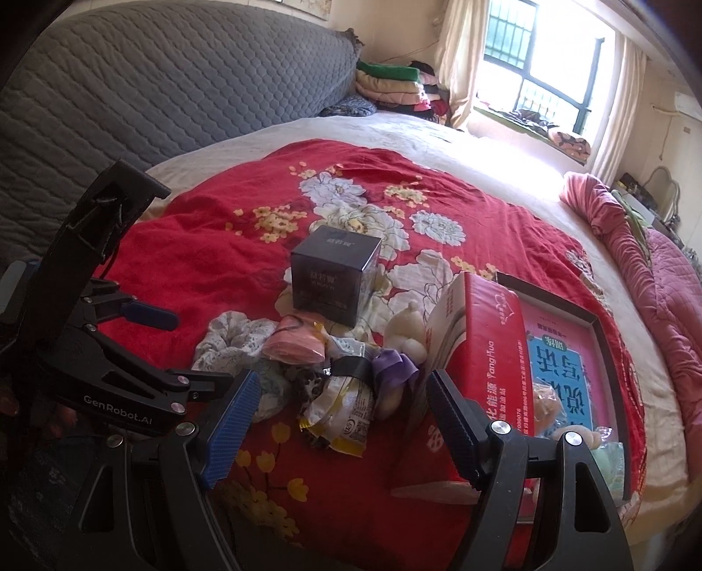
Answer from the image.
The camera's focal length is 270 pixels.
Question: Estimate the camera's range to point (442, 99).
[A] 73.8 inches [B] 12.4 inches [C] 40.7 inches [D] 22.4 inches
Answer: [A]

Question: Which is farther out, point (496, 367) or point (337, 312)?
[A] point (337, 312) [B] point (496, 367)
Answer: [A]

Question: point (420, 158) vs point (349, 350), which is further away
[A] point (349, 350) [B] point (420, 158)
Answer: [B]

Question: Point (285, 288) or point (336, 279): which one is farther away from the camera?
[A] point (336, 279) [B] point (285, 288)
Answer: [B]

